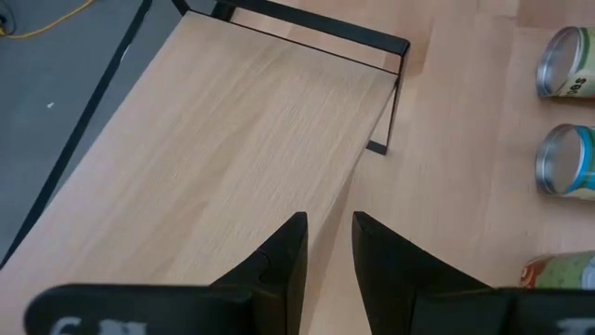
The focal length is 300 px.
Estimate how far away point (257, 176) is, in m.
0.204
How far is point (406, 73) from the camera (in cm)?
37.6
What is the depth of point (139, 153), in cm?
22.6
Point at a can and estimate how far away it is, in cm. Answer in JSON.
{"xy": [567, 64], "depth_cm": 29.0}
